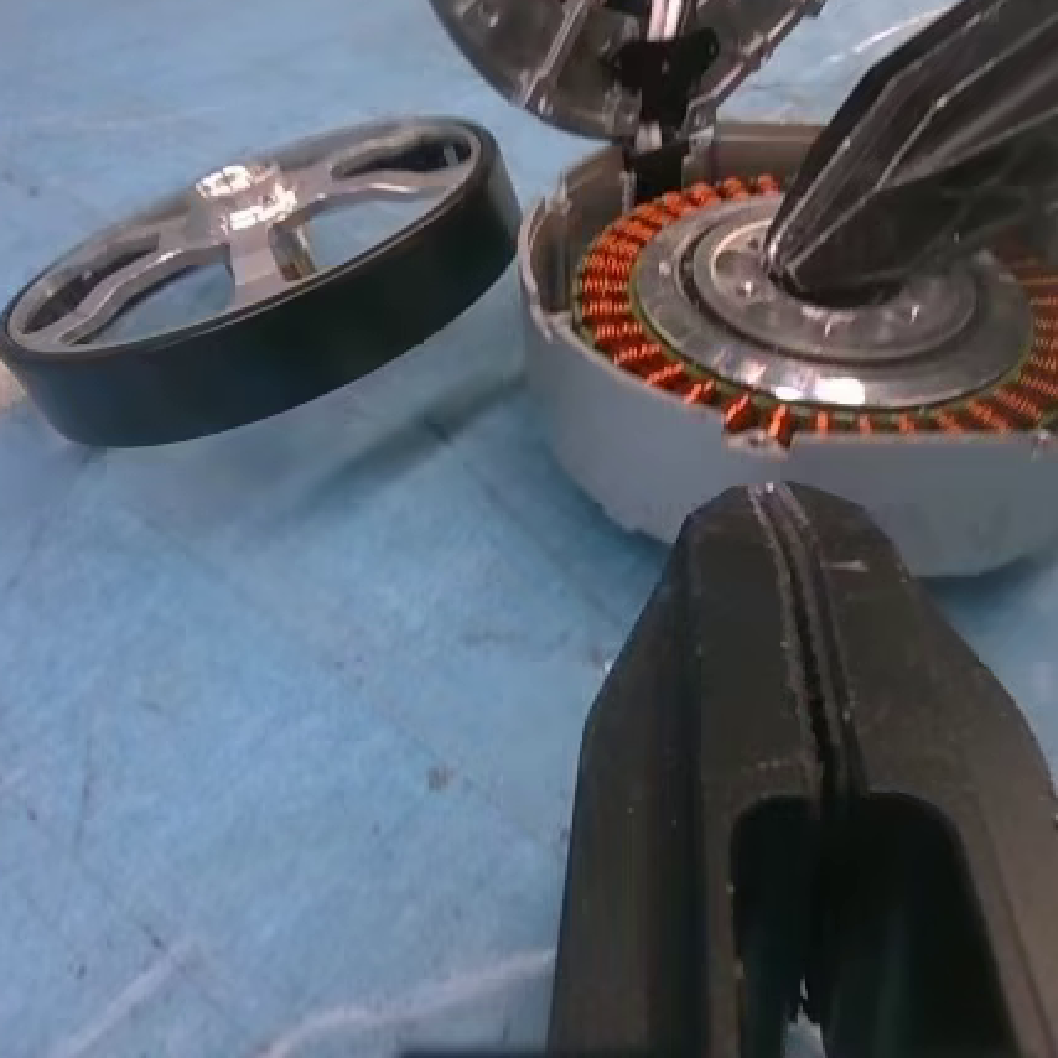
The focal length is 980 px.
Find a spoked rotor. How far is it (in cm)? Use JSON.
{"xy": [241, 315], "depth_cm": 12.7}
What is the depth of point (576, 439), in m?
0.136
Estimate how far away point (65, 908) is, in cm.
10.4
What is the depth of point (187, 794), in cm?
11.4
